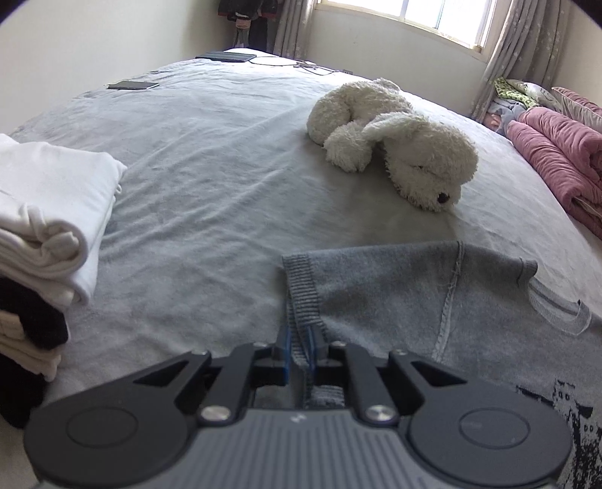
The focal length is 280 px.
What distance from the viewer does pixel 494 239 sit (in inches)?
12.92

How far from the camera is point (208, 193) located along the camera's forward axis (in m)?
0.280

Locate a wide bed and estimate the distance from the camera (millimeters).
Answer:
(211, 158), 327 millimeters

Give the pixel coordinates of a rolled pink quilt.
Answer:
(556,150)

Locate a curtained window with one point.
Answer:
(432,14)

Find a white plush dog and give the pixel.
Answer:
(398, 147)

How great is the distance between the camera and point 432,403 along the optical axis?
0.204ft

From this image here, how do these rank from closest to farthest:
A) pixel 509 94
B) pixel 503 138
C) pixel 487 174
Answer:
pixel 487 174 → pixel 503 138 → pixel 509 94

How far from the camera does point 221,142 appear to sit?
36.2 centimetres

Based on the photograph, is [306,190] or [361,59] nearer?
[306,190]

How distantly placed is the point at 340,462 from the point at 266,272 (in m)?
0.180

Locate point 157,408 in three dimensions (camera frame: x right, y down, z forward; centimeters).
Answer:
(-3.6, 3.7, 6.0)

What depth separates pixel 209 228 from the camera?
0.243 m

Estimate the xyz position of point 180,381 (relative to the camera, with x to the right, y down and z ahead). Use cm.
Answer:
(-3.5, 3.5, 7.5)

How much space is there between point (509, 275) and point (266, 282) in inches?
10.02

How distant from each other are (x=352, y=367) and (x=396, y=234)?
0.745ft

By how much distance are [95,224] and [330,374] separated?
0.539 ft

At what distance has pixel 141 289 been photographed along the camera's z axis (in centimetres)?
18.8

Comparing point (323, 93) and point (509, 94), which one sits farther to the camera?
point (509, 94)

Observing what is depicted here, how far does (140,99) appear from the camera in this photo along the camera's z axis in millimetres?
511

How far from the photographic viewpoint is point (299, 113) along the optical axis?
0.500m
